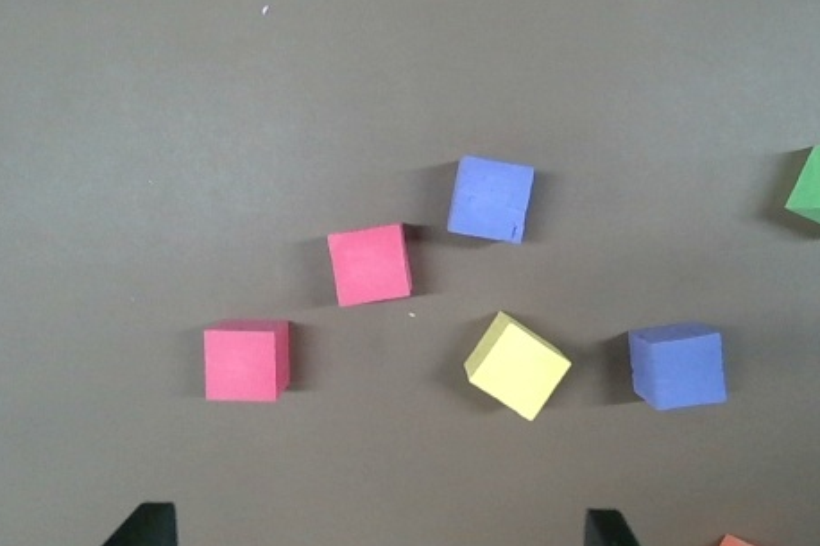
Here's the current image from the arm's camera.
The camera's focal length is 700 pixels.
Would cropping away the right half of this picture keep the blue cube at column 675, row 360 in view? no
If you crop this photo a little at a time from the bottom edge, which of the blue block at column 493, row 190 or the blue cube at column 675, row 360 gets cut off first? the blue cube
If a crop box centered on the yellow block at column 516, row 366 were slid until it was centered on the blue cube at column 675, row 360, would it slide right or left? right
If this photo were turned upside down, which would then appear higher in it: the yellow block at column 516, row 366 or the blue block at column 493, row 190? the yellow block
